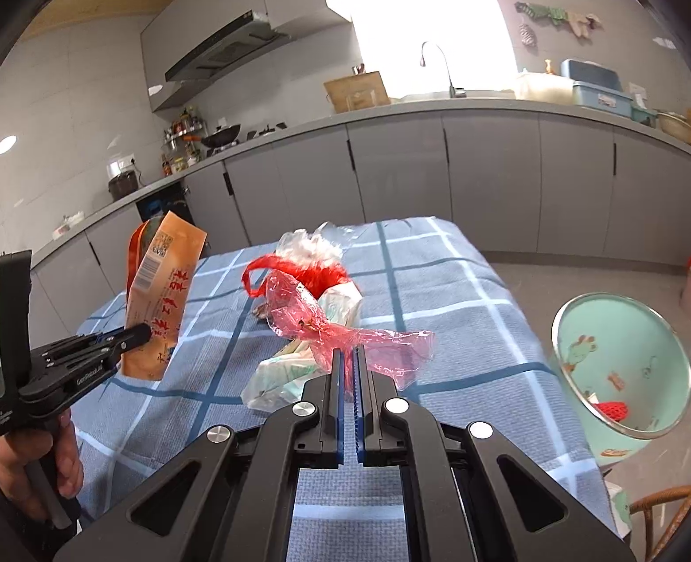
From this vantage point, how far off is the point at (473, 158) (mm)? The camera is 966 millimetres from the point at (473, 158).
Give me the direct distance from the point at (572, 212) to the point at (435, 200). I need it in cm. Estimated: 66.6 centimetres.
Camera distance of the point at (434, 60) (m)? 1.140 metres or so.
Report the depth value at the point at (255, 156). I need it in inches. Approximately 52.2 inches.
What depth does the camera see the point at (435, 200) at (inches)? It's about 44.8 inches away.
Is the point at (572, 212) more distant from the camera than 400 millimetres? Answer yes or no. Yes
